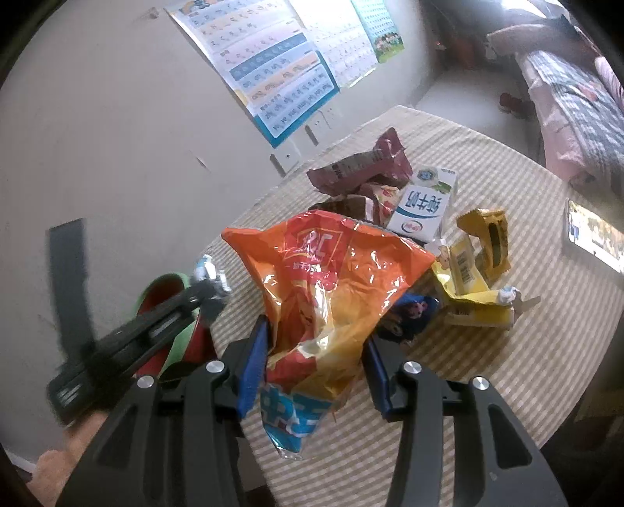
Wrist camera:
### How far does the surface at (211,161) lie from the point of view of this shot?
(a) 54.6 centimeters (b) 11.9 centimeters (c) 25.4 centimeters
a

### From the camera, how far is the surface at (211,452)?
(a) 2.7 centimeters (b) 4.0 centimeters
b

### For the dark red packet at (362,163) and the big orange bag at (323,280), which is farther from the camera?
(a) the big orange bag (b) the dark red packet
b

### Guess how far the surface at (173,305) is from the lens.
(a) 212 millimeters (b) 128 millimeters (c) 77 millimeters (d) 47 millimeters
b

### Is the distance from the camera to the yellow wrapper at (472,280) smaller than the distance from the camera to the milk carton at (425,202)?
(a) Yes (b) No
a

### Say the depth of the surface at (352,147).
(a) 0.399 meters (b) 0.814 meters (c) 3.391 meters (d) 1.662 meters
a

